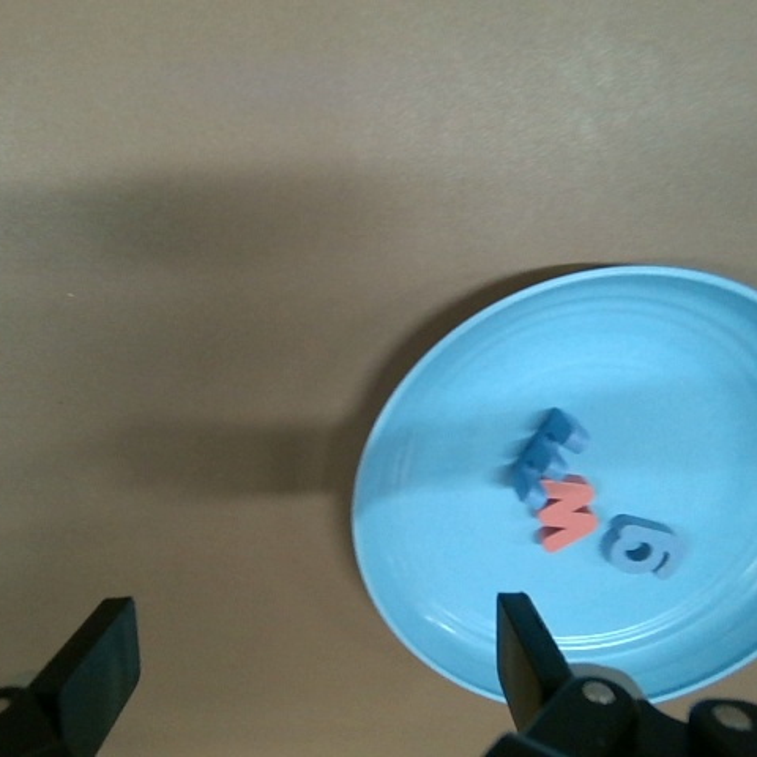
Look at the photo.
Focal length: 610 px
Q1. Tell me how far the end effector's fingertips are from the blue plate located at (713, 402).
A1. 18.0 cm

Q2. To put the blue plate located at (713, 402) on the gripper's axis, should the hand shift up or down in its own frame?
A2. up

